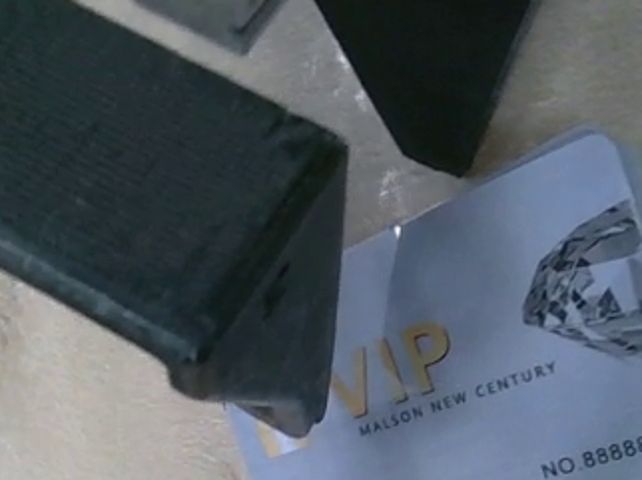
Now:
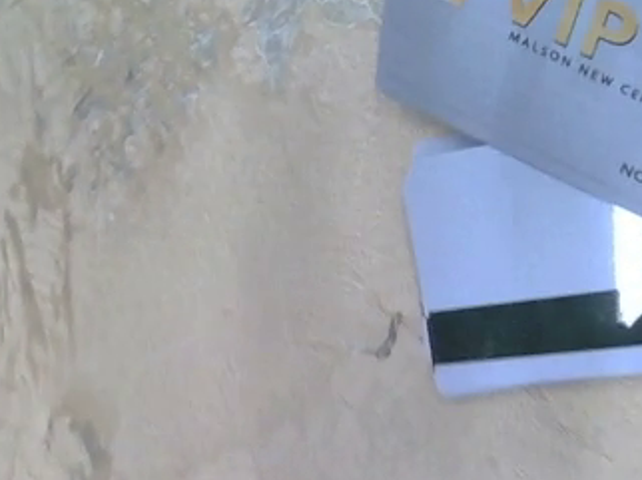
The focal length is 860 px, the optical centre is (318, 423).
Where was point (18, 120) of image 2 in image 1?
out of view
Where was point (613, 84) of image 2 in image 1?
moved
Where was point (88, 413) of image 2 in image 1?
out of view
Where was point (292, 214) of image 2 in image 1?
[132, 390]
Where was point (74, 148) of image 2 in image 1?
out of view
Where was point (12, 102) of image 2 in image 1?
out of view
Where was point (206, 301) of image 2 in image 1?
out of view
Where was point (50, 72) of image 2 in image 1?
out of view
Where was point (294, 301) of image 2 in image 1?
out of view
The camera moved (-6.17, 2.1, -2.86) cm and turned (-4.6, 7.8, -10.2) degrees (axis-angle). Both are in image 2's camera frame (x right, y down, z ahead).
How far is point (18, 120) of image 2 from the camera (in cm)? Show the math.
Match in image 1: out of view, so can't triangulate
Depth ≈ 25.5 cm
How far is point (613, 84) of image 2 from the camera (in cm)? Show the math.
Match in image 1: it moved, so can't triangulate
Depth ≈ 16.2 cm
